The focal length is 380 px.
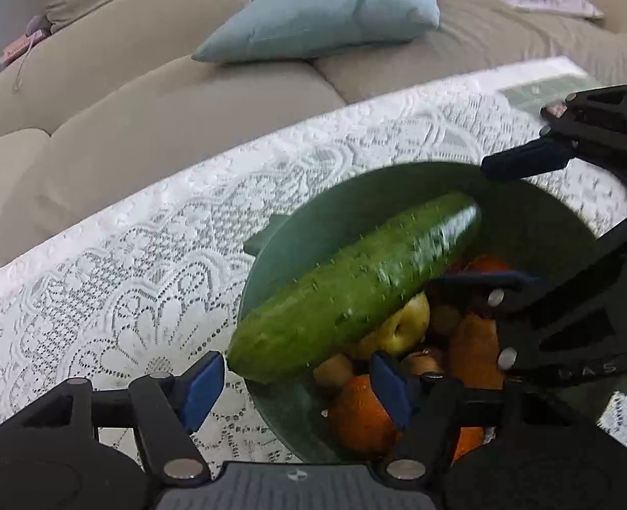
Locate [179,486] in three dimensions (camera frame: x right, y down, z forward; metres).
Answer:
(-0.022, 0.038, 0.052)

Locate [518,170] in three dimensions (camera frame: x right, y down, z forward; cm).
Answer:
(10.6, -4.4, 17.3)

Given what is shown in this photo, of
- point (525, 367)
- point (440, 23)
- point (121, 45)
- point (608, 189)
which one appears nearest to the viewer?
point (525, 367)

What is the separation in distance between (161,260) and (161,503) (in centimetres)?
33.5

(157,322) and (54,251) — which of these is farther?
(54,251)

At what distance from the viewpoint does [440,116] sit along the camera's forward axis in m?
0.409

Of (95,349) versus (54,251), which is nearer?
(95,349)

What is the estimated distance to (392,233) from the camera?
0.167 meters

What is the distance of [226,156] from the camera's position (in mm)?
457

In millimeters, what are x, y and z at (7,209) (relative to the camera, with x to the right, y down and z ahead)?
(-649, -104, 614)

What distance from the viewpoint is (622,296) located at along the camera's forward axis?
8.5cm

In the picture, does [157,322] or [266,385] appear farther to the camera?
[157,322]

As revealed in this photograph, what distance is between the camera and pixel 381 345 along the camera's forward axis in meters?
0.193

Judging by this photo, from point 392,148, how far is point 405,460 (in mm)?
365

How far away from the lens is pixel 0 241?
54.2 centimetres

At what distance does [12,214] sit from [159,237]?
475 millimetres

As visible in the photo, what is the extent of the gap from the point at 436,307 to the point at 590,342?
129 millimetres

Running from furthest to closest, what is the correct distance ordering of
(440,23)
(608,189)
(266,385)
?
(440,23), (608,189), (266,385)

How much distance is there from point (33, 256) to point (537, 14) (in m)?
1.069

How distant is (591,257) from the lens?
10.3 cm

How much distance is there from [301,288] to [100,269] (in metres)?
0.319

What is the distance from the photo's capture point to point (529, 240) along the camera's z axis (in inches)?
8.16

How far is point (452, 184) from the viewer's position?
228 millimetres
